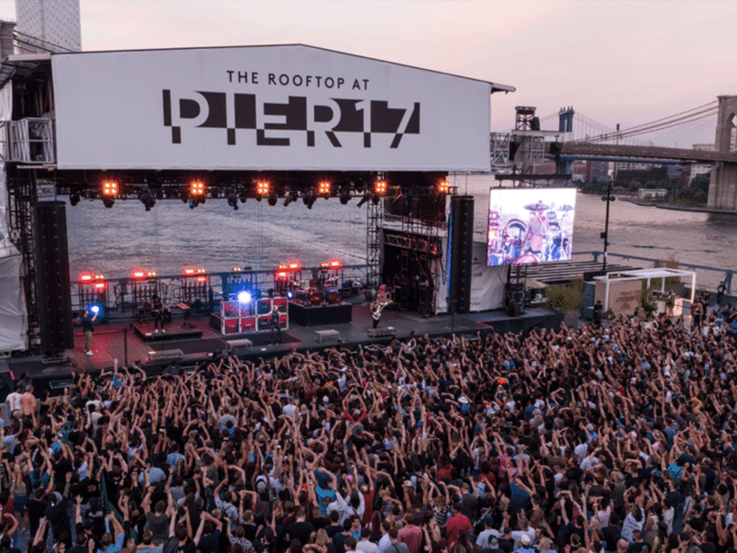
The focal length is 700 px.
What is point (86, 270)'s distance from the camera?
57563 millimetres

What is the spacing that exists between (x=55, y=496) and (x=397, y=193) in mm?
17009

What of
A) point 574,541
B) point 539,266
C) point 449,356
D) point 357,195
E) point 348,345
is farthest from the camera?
point 539,266

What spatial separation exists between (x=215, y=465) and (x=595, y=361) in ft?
32.2

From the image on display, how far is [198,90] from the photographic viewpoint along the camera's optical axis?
18.5 meters

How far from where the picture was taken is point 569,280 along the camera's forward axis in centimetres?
3178

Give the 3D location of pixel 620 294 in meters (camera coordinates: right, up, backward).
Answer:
(9.38, -0.68, -25.92)

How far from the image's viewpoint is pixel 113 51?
1780cm

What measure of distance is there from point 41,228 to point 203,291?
9648mm

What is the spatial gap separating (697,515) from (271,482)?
4737mm

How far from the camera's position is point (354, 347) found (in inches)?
790

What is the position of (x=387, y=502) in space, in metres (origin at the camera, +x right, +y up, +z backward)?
(0.23, -2.83, -8.71)

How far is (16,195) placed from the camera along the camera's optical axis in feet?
60.1

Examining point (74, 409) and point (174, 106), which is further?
point (174, 106)

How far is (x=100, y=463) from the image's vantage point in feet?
30.6

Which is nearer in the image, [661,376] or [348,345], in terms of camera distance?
[661,376]

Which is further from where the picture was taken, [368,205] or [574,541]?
[368,205]

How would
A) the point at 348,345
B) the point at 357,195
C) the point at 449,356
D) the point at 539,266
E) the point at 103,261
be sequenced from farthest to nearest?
1. the point at 103,261
2. the point at 539,266
3. the point at 357,195
4. the point at 348,345
5. the point at 449,356

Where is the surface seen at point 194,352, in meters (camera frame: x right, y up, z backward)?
(-4.81, -2.11, -19.28)

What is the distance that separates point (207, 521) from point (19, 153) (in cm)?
1371

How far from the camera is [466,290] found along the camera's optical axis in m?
23.8

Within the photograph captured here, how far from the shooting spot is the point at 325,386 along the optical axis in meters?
12.9

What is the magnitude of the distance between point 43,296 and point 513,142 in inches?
603
